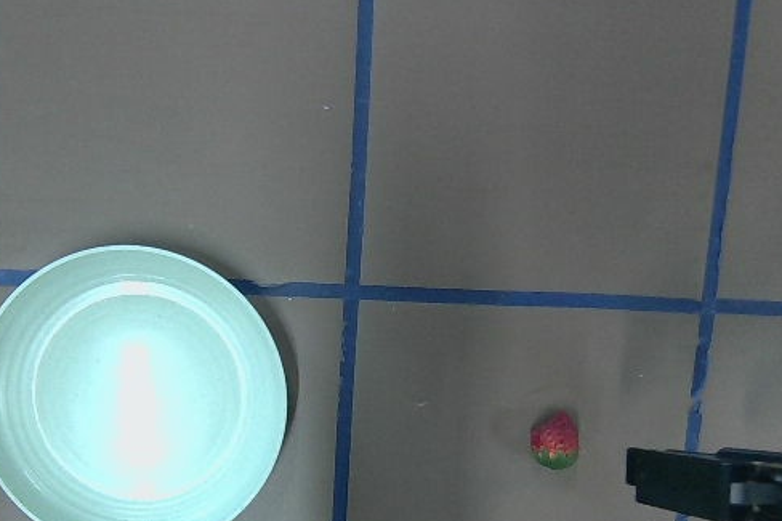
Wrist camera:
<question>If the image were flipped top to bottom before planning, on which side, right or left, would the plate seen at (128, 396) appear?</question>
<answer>left</answer>
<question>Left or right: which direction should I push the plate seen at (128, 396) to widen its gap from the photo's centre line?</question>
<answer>left</answer>
